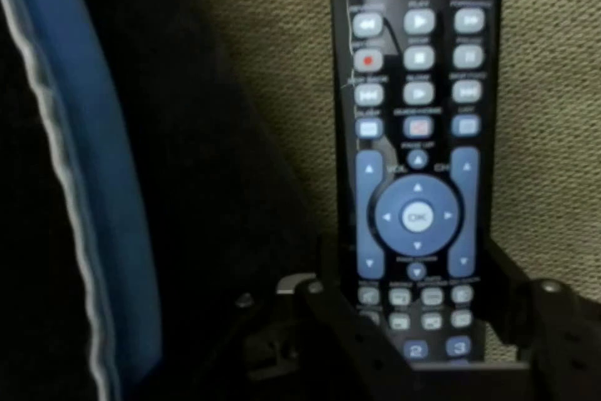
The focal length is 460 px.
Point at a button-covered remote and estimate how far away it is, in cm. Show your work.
Location: (416, 19)
Edge pixels: (338, 168), (492, 168)
Size in the image = 492 − 338 = 154 px
Real size ≈ 4.6 cm
Distance from the camera = focal length × real size ÷ size in the image = 460 × 4.6 ÷ 154 = 13.7 cm
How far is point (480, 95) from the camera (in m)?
0.133
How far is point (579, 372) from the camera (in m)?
0.085
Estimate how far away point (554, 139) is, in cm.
20.7
